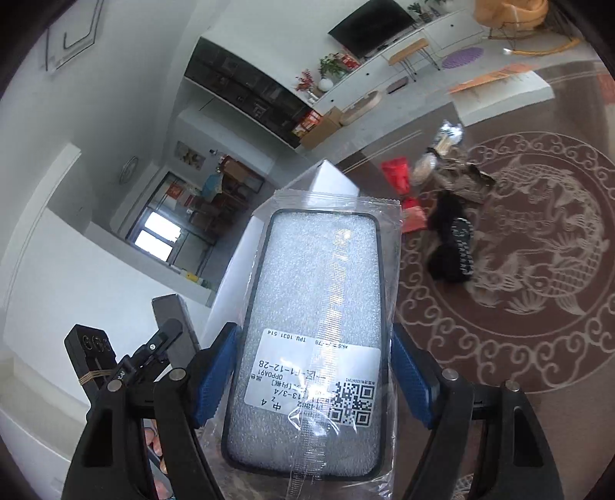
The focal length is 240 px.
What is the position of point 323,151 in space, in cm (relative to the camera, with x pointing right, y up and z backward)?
(14.8, 133.0, -257.9)

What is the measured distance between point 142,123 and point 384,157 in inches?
165.82

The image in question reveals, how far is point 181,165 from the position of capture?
15.140ft

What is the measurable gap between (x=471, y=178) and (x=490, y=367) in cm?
22.8

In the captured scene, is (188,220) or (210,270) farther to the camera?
(188,220)

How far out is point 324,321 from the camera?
112mm

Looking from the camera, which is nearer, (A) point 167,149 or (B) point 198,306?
(B) point 198,306

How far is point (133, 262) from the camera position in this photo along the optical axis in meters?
2.785

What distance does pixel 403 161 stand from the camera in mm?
314

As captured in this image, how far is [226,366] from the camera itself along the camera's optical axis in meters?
0.094

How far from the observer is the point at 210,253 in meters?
4.993

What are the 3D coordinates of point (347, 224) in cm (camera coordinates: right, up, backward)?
(2.1, 2.3, -13.7)

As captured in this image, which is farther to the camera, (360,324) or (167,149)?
(167,149)

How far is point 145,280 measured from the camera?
1810 mm

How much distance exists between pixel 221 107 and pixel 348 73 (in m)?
2.777

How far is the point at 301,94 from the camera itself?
2.589m

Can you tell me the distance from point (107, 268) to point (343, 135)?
2.789m
